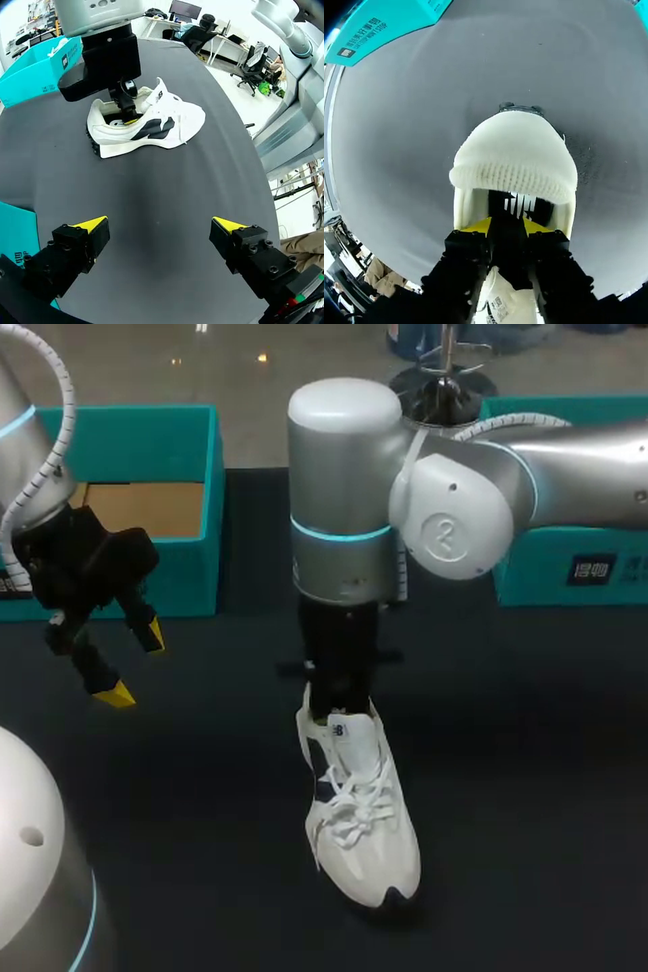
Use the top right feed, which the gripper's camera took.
> Which one is more in the foreground, the point at (471, 54) or the point at (394, 107)?
the point at (471, 54)
> How far apart, point to point, are the point at (546, 65) and the point at (555, 98)? (Unit: centimetres)
4.1 cm
> How far does the point at (491, 115) sit from the point at (394, 107)? (Unit: centimetres)
15.5 cm
> Identify whichever of the point at (555, 98) and the point at (408, 136) lies farther from the camera.
the point at (408, 136)
> Which is nearer to us in this shot, the point at (430, 90) or the point at (546, 65)?
the point at (546, 65)
> depth from camera for the point at (491, 115)
(Unit: centimetres)
14.6 cm
> Any idea how far the point at (408, 136) is from the point at (471, 54)? (Unit: centimetres)
13.3 cm
